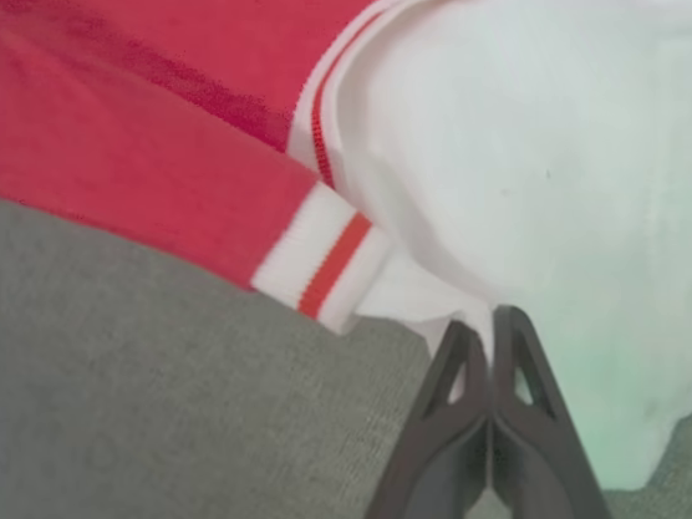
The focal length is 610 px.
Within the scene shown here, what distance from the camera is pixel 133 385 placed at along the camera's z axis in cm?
19.4

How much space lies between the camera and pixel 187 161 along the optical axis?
166 millimetres

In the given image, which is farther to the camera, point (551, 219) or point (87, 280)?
point (87, 280)

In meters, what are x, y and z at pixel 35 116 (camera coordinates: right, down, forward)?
(-0.083, -0.039, 0.185)

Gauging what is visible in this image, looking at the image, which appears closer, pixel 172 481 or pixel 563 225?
pixel 563 225

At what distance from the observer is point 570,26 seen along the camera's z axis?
147 millimetres

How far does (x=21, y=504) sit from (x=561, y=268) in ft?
0.56

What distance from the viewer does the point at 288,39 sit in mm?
173

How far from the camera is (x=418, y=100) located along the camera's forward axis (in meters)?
0.15

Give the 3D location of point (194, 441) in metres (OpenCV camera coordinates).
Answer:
(-0.040, 0.050, 0.186)

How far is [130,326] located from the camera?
196 millimetres

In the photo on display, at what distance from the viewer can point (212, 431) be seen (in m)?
0.18

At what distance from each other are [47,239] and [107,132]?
51 mm

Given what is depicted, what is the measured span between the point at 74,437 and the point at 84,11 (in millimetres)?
124

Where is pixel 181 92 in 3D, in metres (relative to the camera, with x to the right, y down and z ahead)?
(-0.045, -0.047, 0.181)

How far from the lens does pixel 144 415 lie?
0.629 feet

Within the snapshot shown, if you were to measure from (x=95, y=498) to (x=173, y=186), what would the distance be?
0.308 feet

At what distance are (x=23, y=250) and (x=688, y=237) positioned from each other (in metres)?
0.19

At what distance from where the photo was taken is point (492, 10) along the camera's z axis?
0.15 m

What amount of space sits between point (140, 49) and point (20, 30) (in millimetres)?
35
